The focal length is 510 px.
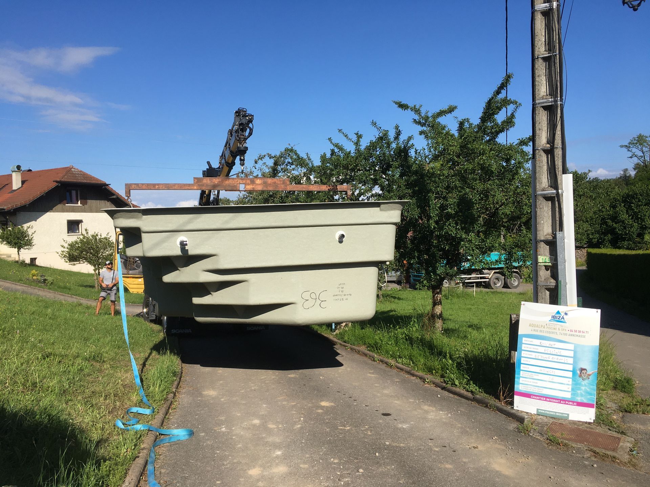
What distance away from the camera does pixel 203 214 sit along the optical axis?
5.69 metres

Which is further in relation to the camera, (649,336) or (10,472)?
(649,336)

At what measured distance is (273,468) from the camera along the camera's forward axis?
13.3ft

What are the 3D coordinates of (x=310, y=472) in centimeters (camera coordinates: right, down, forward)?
(-11, 180, 397)

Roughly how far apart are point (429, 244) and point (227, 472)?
5.66m

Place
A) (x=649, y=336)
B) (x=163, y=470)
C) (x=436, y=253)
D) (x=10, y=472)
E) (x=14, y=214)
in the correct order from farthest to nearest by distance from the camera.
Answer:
(x=14, y=214)
(x=649, y=336)
(x=436, y=253)
(x=163, y=470)
(x=10, y=472)

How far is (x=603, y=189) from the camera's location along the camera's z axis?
4938 centimetres

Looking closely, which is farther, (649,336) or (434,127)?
(649,336)

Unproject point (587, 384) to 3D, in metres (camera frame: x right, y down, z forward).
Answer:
(2.55, 1.37, 4.92)

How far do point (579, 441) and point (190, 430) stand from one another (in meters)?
3.60

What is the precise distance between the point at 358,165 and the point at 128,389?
18.3 ft

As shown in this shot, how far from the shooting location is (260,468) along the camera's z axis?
159 inches

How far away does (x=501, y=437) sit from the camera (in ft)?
15.4

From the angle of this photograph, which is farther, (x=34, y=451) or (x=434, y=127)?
(x=434, y=127)

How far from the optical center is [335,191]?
9336mm

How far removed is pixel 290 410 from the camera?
5570mm

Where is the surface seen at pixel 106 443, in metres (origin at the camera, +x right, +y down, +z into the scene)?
(-1.82, 1.67, 4.22)

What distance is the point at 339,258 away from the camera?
6.06 meters

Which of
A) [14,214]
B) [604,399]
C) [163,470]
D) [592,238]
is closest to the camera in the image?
[163,470]

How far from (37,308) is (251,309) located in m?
6.25

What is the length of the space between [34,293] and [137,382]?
571 inches

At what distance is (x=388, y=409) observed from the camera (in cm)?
555

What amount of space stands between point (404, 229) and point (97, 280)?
1720cm
